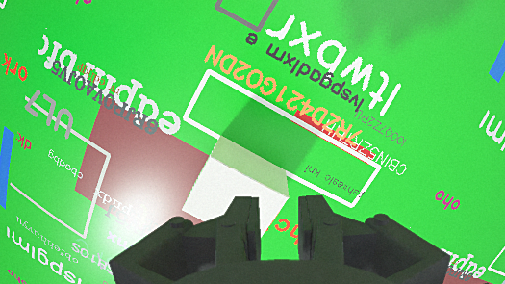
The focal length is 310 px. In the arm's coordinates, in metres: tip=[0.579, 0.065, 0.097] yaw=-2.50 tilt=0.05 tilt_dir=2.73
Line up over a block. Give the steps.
Block: pixel (237, 179)
Where the gripper would land: (274, 141)
Offset right in the image: about -0.022 m
Offset up in the image: about -0.009 m
Image right, in the arm's axes = (cos(yaw), sin(yaw)) = (cos(-2.50), sin(-2.50)) = (-0.801, -0.598)
Image up, in the arm's axes = (-sin(yaw), cos(yaw)) = (0.598, -0.801)
Move = offset right * image right + offset up * image up = -0.022 * (-0.801, -0.598) + (-0.009) * (0.598, -0.801) = (0.012, 0.020) m
Goal = tip + move = (0.579, 0.065) + (0.012, 0.020) = (0.591, 0.085) m
Length of the move = sqrt(0.012^2 + 0.020^2) = 0.023 m
Lined up already (within 0.02 m)? 0.023 >= 0.02, so no
